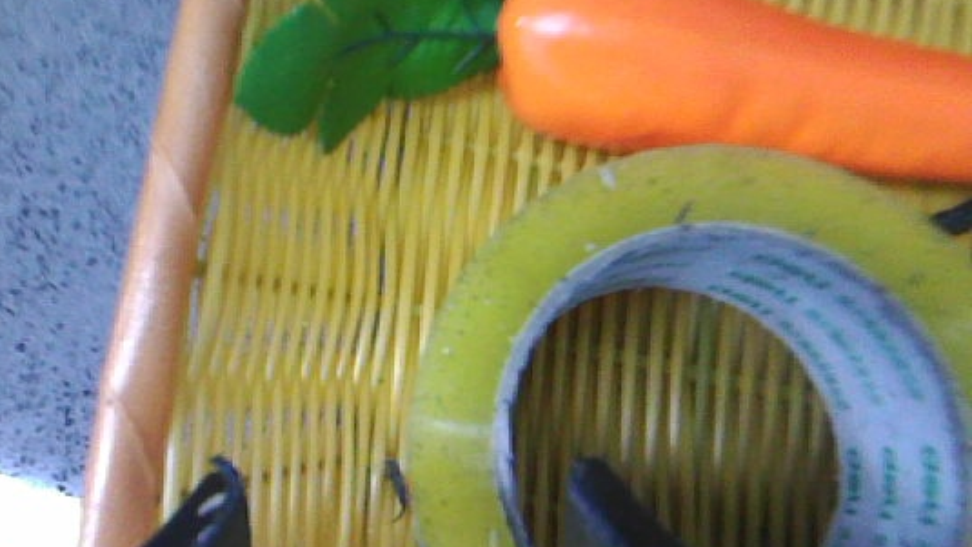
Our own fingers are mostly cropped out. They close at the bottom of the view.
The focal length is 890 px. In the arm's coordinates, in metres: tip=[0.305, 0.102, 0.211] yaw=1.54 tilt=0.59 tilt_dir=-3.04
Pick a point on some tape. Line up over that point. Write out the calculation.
Tape: at (776, 235)
Spot straight below the gripper: (422, 521)
Error right in the image ≈ 0.066 m
Error up in the image ≈ 0.048 m
Image right, in the arm's axes = (cos(yaw), sin(yaw)) = (cos(1.54), sin(1.54)) = (0.031, 1.000)
Image up, in the arm's axes = (-sin(yaw), cos(yaw)) = (-1.000, 0.031)
Move = error right · image right + error up · image up = 0.066 · (0.031, 1.000) + 0.048 · (-1.000, 0.031) = (-0.046, 0.067) m
Target = tip + move = (0.305, 0.102) + (-0.046, 0.067) = (0.259, 0.169) m
Length of the move = √((-0.046)² + 0.067²) = 0.081 m
Lined up before moving (within 0.02 m)? 0.081 ≥ 0.02, so no
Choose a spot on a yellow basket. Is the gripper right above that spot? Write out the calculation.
Yellow basket: at (291, 269)
Spot straight below the gripper: (422, 521)
Error right in the image ≈ -0.028 m
Error up in the image ≈ 0.052 m
Image right, in the arm's axes = (cos(yaw), sin(yaw)) = (cos(1.54), sin(1.54)) = (0.031, 1.000)
Image up, in the arm's axes = (-sin(yaw), cos(yaw)) = (-1.000, 0.031)
Move = error right · image right + error up · image up = -0.028 · (0.031, 1.000) + 0.052 · (-1.000, 0.031) = (-0.053, -0.026) m
Target = tip + move = (0.305, 0.102) + (-0.053, -0.026) = (0.252, 0.076) m
Length of the move = √((-0.053)² + (-0.026)²) = 0.059 m
Lined up (within 0.02 m)? 0.059 ≥ 0.02, so no
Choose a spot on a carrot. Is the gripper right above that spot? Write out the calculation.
Carrot: at (622, 57)
Spot straight below the gripper: (422, 521)
Error right in the image ≈ 0.044 m
Error up in the image ≈ 0.090 m
Image right, in the arm's axes = (cos(yaw), sin(yaw)) = (cos(1.54), sin(1.54)) = (0.031, 1.000)
Image up, in the arm's axes = (-sin(yaw), cos(yaw)) = (-1.000, 0.031)
Move = error right · image right + error up · image up = 0.044 · (0.031, 1.000) + 0.090 · (-1.000, 0.031) = (-0.089, 0.047) m
Target = tip + move = (0.305, 0.102) + (-0.089, 0.047) = (0.216, 0.149) m
Length of the move = √((-0.089)² + 0.047²) = 0.101 m
Lined up (within 0.02 m)? 0.101 ≥ 0.02, so no
